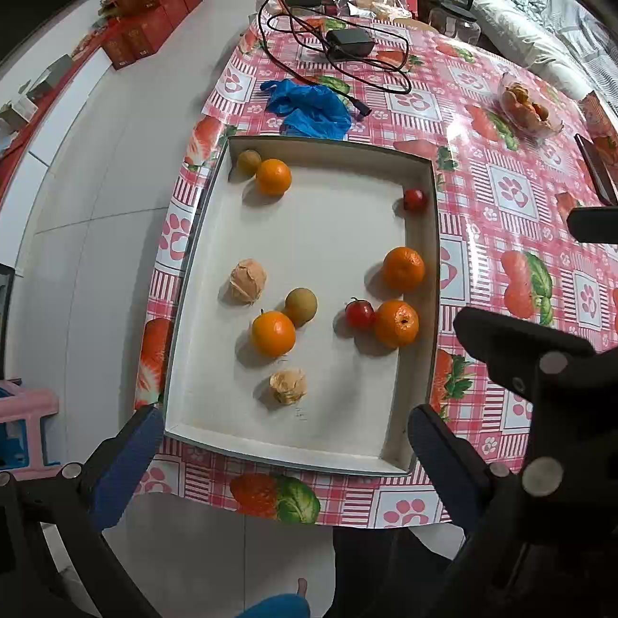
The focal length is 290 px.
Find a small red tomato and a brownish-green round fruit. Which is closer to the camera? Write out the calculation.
Small red tomato: pixel (359, 312), depth ≈ 22.6 cm
Brownish-green round fruit: pixel (248, 161), depth ≈ 25.3 cm
Comparison: 22.6 < 25.3
Closer: small red tomato
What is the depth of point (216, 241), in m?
0.267
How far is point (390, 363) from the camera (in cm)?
23.7
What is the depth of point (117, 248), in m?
0.897
